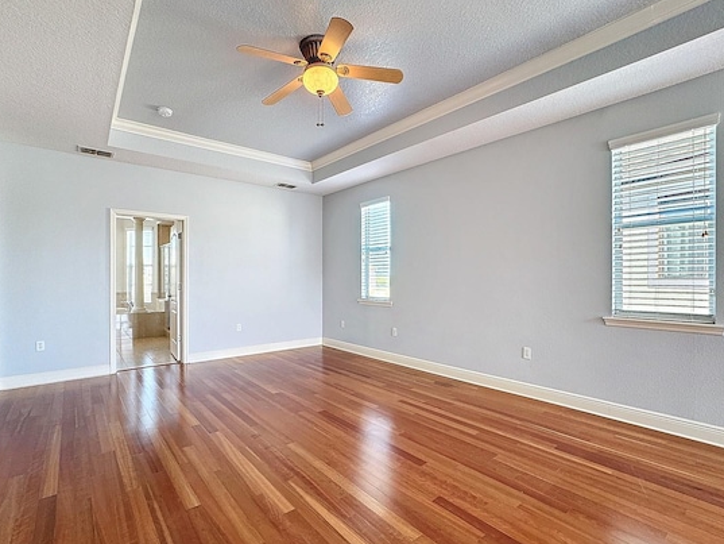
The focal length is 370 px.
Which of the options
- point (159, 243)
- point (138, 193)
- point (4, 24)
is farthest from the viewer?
point (159, 243)

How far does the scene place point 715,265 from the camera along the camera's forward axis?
8.96ft

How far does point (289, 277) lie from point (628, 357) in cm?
488

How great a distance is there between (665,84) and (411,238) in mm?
2924

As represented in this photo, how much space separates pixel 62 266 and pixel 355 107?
13.1 ft

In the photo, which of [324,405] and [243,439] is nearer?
[243,439]

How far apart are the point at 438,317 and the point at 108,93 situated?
409 cm

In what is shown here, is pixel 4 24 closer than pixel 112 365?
Yes

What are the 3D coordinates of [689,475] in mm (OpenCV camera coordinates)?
(2033, 1268, 2287)

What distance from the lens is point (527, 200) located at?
3842mm

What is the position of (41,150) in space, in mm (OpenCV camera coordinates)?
(-3789, -1425, 4315)

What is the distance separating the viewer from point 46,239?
4332 millimetres

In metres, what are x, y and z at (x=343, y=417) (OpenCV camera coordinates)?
(-0.17, 1.28, 3.20)

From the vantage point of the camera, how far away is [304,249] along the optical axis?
6625 mm

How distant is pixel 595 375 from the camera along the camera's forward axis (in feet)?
11.0

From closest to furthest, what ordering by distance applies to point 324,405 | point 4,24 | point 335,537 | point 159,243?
1. point 335,537
2. point 4,24
3. point 324,405
4. point 159,243

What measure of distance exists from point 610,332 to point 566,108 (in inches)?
79.3

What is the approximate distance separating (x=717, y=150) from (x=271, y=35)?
3.37 metres

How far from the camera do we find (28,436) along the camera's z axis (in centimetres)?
282

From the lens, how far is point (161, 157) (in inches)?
181

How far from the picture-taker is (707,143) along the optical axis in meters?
2.79

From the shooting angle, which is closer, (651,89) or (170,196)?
(651,89)

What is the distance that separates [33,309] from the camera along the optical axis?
424 centimetres
